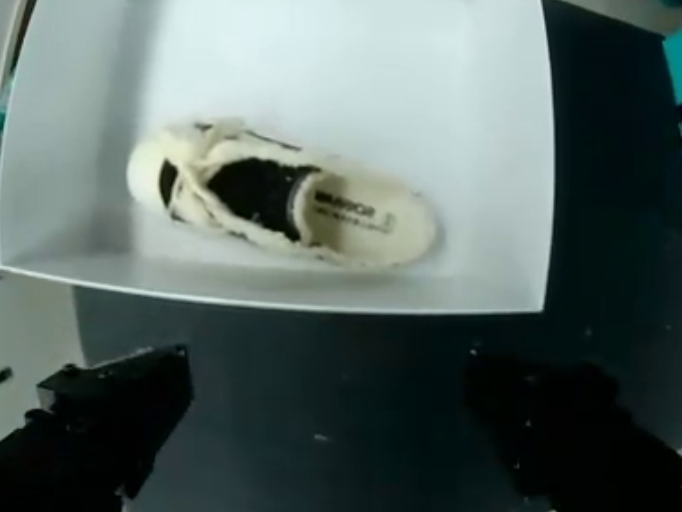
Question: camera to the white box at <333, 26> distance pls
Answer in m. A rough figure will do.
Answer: 0.32 m

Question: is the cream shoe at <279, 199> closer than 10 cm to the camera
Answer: No

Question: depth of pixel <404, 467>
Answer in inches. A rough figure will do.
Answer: 15 in

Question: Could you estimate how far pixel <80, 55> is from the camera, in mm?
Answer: 251 mm

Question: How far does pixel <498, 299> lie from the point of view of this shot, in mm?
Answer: 240 mm

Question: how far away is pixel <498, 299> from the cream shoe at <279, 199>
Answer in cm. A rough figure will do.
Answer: 17 cm

